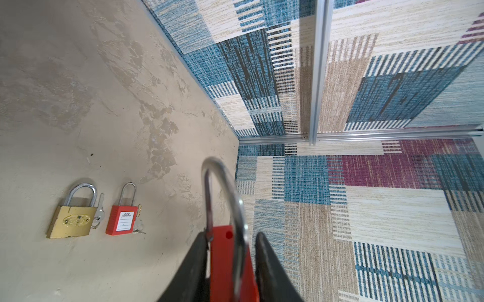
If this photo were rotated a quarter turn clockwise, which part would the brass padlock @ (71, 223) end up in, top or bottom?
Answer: Top
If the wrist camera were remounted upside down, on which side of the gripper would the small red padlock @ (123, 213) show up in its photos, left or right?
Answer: Right
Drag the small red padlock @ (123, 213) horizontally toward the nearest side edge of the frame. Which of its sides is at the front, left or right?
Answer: Left
